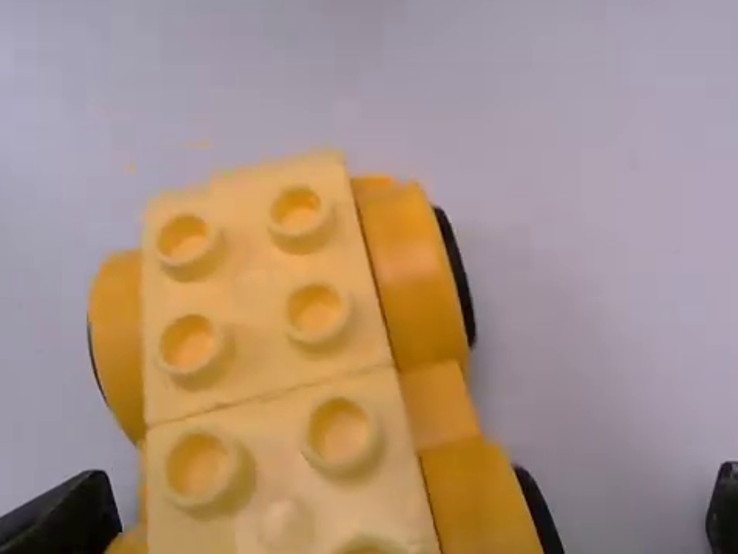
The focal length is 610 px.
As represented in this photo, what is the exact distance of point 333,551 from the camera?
2.52 inches

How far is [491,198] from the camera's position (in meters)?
0.134

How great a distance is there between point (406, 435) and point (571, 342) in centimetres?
5.5

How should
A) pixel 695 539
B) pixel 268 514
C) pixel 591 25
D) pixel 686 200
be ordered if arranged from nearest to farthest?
1. pixel 268 514
2. pixel 695 539
3. pixel 686 200
4. pixel 591 25

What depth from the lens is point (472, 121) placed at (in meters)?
0.147

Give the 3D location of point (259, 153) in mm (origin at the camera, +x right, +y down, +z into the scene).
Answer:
(-27, -30, 151)

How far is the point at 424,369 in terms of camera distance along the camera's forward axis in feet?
0.298

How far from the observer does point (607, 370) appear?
0.361 ft

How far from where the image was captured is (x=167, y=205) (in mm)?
94

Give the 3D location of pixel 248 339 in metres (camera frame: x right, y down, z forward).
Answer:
(-0.016, 0.008, 0.081)

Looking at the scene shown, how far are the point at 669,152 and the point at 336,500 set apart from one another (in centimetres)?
11.2

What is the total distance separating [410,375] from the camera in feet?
0.294

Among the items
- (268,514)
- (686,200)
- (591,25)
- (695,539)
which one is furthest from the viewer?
(591,25)

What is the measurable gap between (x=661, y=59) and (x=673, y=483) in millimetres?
107

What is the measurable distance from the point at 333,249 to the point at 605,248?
2.59 inches

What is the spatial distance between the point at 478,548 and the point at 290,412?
0.089 feet

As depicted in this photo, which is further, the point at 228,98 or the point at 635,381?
the point at 228,98

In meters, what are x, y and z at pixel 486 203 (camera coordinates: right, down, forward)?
(0.026, -0.016, 0.134)

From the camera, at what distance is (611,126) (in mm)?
141

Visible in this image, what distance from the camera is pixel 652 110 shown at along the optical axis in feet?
0.464

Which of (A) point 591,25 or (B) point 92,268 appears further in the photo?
(A) point 591,25

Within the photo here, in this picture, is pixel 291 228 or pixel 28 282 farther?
pixel 28 282

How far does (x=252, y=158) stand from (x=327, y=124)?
0.020 meters
